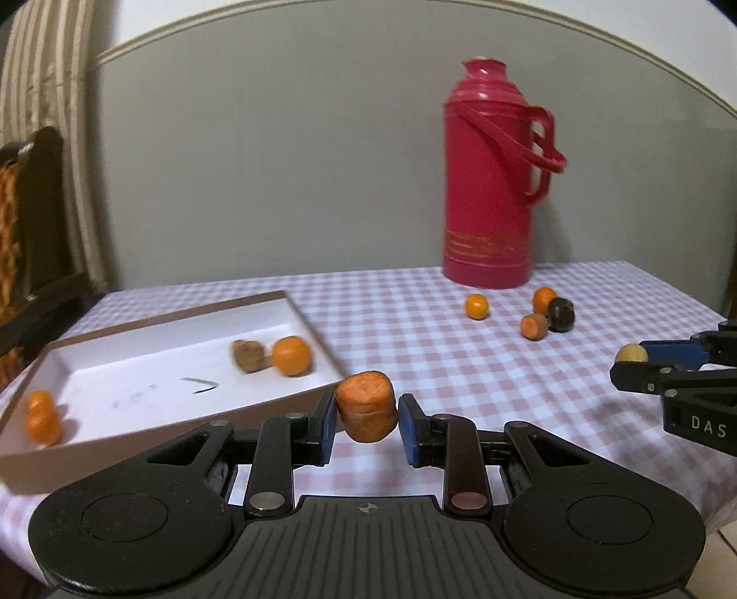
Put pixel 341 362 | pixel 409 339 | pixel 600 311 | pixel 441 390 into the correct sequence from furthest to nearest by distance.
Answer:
pixel 600 311, pixel 409 339, pixel 341 362, pixel 441 390

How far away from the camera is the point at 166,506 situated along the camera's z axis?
0.052 metres

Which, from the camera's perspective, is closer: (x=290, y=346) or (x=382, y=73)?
(x=290, y=346)

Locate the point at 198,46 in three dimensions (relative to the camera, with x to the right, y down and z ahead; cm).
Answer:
(-32.8, -52.3, 44.5)

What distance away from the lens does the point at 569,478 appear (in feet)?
0.205

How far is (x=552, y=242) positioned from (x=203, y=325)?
660 millimetres

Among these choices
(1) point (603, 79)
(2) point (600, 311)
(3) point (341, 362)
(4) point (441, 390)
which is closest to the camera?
(4) point (441, 390)

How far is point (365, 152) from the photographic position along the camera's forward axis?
1.845 feet

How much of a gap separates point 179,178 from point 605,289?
2.662 ft

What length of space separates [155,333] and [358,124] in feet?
1.543

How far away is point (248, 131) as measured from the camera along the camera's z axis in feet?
1.747

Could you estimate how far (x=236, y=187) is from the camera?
575mm

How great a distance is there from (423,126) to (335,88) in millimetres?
172

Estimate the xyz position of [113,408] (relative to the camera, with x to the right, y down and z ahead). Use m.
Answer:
(-0.251, 0.090, 0.261)

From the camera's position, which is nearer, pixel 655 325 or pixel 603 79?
pixel 655 325

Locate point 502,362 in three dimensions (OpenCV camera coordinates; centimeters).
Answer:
(13.6, 4.6, 32.7)

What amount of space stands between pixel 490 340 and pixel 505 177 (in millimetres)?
245

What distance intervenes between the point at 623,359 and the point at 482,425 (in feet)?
0.394

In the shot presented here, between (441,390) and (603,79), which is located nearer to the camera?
(441,390)

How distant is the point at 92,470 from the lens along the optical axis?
16.9 cm

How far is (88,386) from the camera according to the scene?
287 millimetres

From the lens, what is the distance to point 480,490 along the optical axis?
0.065 meters

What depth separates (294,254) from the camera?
2.080 feet
